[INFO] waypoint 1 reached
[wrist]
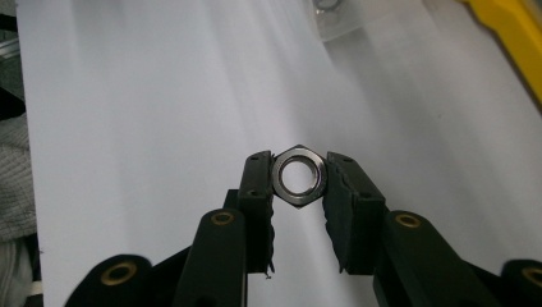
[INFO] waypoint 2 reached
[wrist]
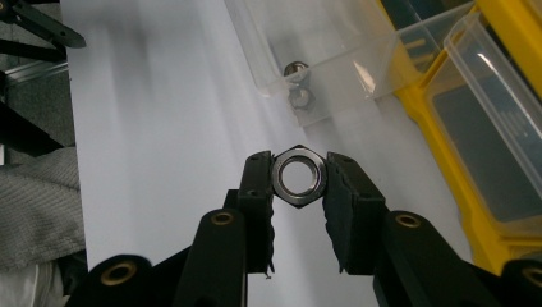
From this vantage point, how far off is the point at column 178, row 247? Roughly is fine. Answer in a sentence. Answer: The range from the camera to the point at column 178, row 247 is 23 cm.
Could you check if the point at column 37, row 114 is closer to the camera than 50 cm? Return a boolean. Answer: false
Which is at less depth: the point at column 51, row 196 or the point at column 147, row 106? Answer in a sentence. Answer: In the depth comparison of the point at column 51, row 196 and the point at column 147, row 106, the closer one is the point at column 147, row 106.
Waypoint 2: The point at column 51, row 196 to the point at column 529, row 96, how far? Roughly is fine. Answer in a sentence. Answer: Measured point to point, the point at column 51, row 196 and the point at column 529, row 96 are 44 cm apart.
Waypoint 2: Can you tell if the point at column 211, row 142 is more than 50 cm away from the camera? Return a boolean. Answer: false
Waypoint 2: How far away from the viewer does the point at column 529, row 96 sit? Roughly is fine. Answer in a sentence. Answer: The point at column 529, row 96 appears at a camera distance of 12 cm.
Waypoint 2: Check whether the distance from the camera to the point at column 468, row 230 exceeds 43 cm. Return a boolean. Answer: false
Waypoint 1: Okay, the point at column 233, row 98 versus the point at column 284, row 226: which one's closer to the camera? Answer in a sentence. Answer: Comparing the point at column 233, row 98 with the point at column 284, row 226, the nearer to the camera is the point at column 284, row 226.
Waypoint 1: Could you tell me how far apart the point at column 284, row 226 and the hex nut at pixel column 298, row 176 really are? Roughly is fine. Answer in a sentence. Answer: As the crow flies, the point at column 284, row 226 to the hex nut at pixel column 298, row 176 is 3 cm.
